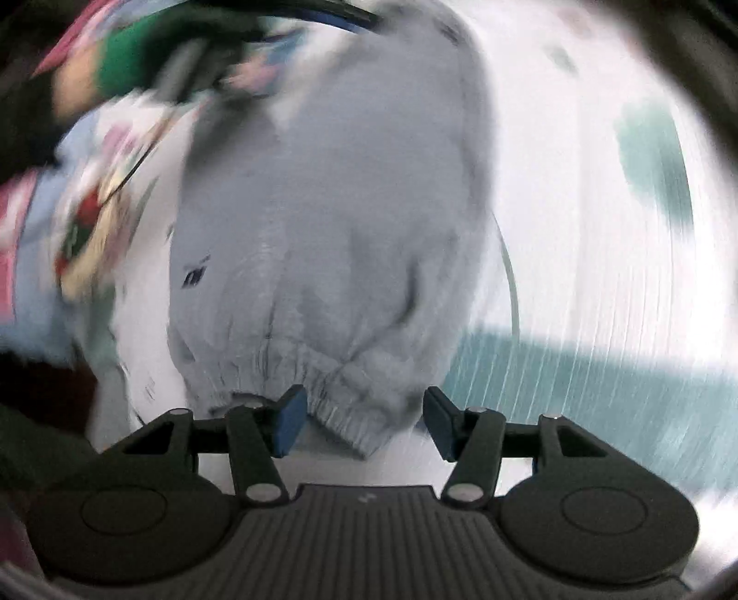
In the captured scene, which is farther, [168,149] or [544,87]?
[168,149]

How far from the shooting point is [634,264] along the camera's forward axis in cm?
16.4

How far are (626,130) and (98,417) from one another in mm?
643

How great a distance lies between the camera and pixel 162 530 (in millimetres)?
40

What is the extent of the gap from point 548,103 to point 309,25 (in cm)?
47.4

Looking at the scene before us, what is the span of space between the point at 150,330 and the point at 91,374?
1.074 feet

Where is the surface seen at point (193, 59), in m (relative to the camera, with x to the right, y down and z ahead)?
(-0.146, -0.216, 0.208)

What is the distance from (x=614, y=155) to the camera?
0.179 m

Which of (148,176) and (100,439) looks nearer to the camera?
(100,439)

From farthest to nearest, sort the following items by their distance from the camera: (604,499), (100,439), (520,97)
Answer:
(100,439), (520,97), (604,499)

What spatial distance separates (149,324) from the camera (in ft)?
1.240

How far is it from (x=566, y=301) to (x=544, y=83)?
0.638 ft

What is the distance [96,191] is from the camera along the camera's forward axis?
51.8 cm

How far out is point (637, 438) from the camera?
142 mm

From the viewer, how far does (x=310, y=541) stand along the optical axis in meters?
0.044

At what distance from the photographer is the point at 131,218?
591 mm

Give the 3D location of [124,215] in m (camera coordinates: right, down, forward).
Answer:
(-0.511, -0.205, 0.583)
